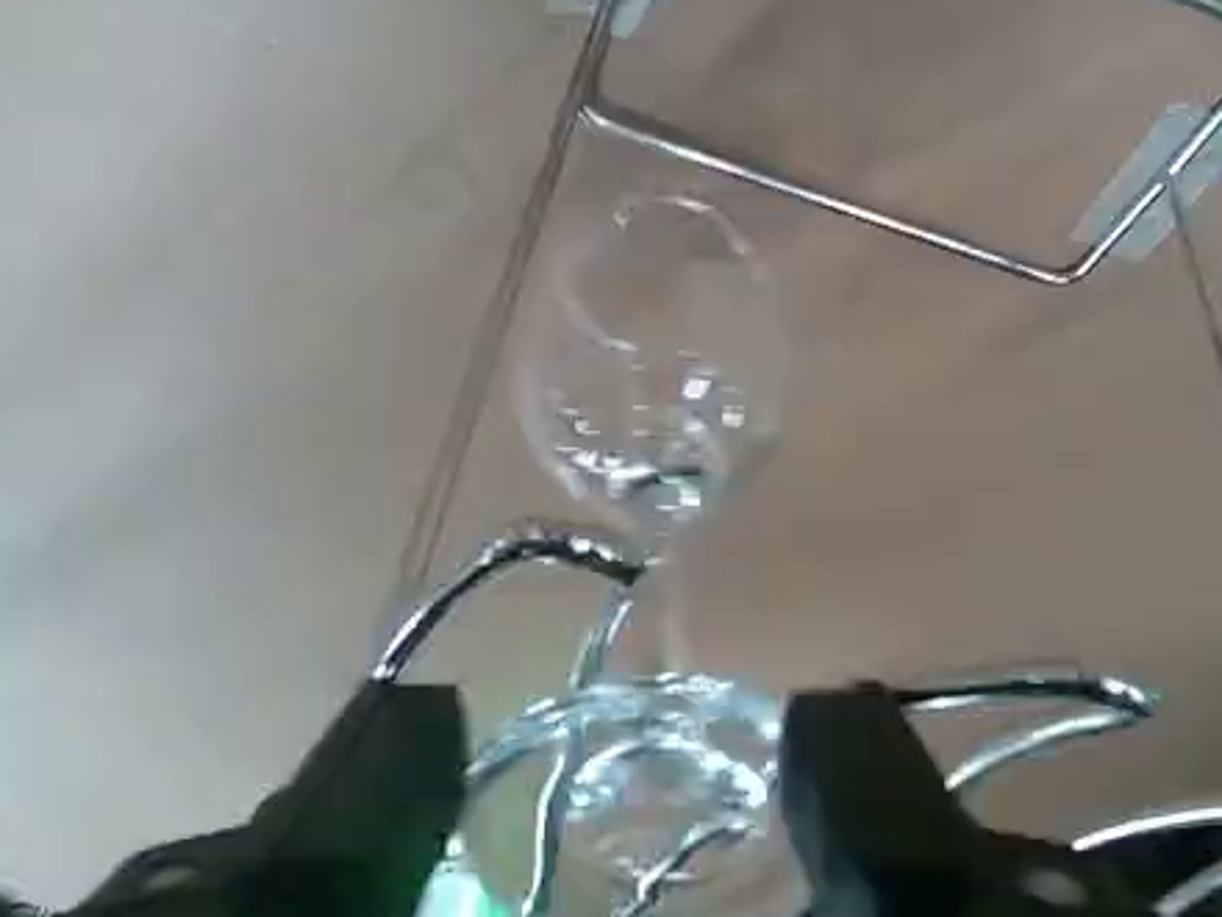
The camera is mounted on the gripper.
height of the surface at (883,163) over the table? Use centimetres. Its height is 0.0 centimeters.
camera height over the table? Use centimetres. It's 30.9 centimeters up.
